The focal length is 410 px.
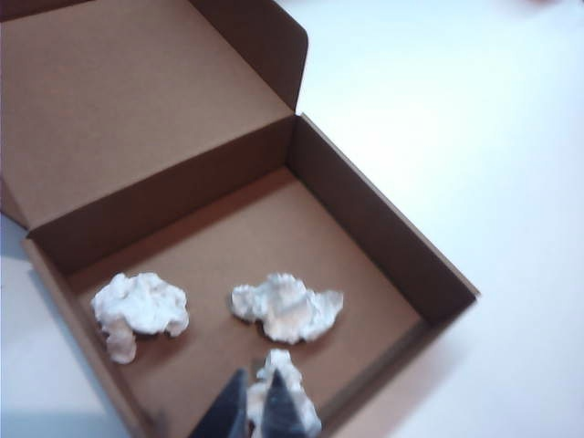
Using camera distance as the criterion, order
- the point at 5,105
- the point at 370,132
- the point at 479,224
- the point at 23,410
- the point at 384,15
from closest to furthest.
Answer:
the point at 23,410
the point at 5,105
the point at 479,224
the point at 370,132
the point at 384,15

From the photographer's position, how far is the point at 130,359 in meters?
0.261

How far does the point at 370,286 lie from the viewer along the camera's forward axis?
0.317 m

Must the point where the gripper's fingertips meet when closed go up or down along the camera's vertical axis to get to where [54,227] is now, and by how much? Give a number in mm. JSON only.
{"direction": "up", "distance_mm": 33}

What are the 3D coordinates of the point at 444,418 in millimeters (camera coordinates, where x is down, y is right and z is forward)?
(134, 98, 282)

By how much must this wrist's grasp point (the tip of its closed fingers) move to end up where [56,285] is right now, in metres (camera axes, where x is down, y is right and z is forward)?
(-0.003, -0.121, 0.127)

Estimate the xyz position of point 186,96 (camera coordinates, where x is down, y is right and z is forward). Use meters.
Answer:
(-0.090, -0.083, 0.303)

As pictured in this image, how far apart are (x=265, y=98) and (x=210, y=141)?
2.40 inches

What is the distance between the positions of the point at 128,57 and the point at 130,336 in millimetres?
203

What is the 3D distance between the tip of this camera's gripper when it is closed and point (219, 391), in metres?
0.186

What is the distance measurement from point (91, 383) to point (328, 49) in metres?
0.383

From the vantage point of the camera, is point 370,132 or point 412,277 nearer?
point 412,277

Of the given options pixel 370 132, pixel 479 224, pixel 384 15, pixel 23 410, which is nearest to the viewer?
pixel 23 410

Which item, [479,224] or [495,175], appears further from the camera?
[495,175]

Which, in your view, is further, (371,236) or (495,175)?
(495,175)

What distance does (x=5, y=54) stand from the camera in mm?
294

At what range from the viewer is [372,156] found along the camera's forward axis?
387mm

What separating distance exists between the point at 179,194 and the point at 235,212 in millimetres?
50

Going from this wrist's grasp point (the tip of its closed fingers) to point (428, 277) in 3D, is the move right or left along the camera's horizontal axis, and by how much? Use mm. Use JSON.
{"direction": "right", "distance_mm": 98}

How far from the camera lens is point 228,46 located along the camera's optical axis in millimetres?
337

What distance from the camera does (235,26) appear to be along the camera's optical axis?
12.75 inches

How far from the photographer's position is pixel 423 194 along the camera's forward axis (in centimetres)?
37.5

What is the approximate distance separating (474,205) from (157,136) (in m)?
0.277

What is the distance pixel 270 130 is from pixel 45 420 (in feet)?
0.765

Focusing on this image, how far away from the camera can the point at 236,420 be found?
8.0 cm

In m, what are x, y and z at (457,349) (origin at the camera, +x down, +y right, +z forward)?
(0.095, 0.117, 0.308)

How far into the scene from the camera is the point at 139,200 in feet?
0.894
